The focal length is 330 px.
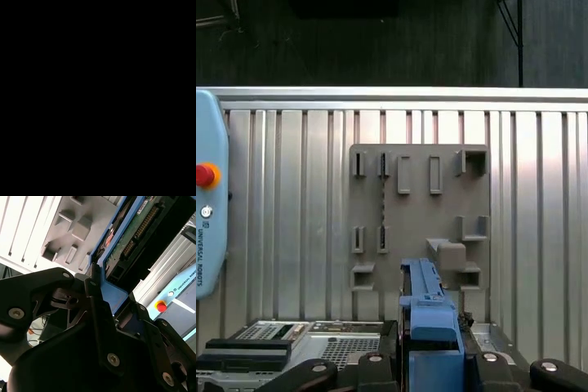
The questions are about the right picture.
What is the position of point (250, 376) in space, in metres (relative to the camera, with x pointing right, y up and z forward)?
(-0.138, -0.177, 0.316)

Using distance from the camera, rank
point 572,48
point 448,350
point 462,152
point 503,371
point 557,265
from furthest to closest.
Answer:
point 572,48, point 557,265, point 462,152, point 448,350, point 503,371

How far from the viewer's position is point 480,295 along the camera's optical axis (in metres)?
0.477

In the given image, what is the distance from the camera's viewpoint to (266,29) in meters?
1.347

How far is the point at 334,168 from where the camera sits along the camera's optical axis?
0.489 m

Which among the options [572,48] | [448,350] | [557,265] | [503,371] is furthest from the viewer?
[572,48]

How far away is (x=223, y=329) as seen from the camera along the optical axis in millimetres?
486

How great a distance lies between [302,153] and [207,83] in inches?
44.49

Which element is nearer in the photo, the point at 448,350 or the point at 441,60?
the point at 448,350

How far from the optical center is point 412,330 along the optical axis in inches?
5.00

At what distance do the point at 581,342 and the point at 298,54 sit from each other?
135.6cm

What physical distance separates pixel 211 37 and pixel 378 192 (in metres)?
1.308

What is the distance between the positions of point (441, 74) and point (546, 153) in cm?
93.3

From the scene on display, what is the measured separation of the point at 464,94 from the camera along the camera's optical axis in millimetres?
488

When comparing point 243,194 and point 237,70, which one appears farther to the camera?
point 237,70

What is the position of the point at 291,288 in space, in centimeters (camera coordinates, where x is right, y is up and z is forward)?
(-14.9, -13.8, 48.3)

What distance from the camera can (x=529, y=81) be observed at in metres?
1.302

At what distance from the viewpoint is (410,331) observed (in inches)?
5.17

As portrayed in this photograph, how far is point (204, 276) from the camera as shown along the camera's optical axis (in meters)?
0.452

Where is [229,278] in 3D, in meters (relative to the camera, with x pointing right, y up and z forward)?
(-0.242, -0.124, 0.487)

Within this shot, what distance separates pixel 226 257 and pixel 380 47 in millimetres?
1113

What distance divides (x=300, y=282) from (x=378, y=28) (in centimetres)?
117.6

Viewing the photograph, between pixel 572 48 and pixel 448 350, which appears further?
pixel 572 48
